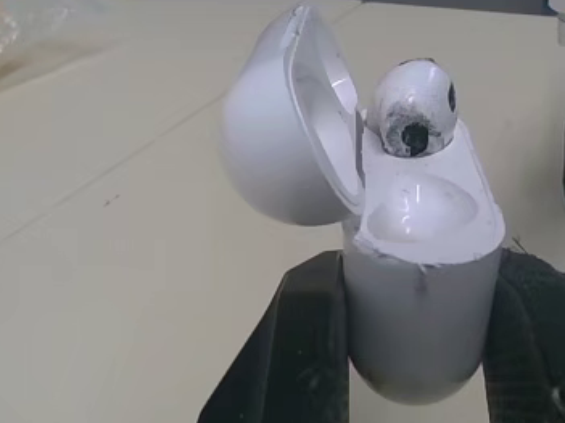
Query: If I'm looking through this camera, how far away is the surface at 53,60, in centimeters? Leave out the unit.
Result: 50
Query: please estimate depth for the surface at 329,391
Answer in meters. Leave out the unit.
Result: 0.06
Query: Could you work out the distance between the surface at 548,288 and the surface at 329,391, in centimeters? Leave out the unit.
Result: 3
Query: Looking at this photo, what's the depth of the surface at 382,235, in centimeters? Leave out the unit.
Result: 7
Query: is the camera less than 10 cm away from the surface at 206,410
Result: Yep
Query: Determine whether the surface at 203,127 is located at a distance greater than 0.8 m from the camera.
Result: Nope
